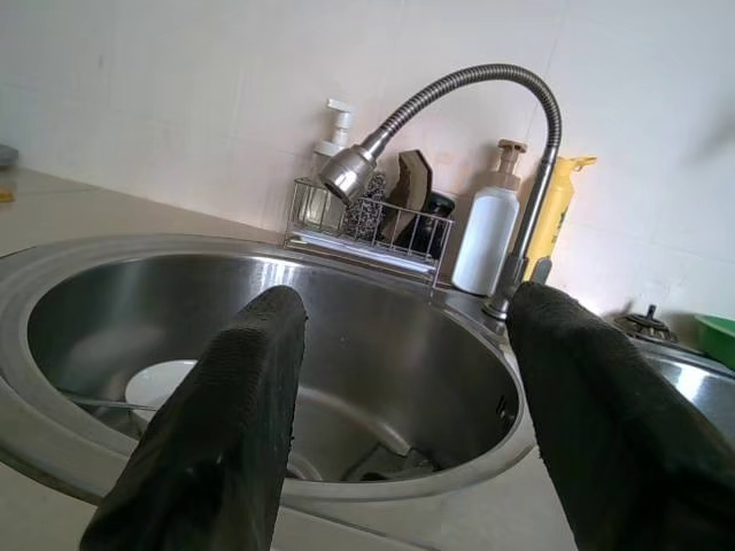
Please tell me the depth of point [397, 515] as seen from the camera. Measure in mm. Approx. 194mm
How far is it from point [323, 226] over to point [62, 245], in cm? Approx. 28.1cm
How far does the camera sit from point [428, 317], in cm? Approx. 50.5cm
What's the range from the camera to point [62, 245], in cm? Approx. 39.6cm
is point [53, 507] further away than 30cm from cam No
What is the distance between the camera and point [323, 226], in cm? Approx. 58.6cm
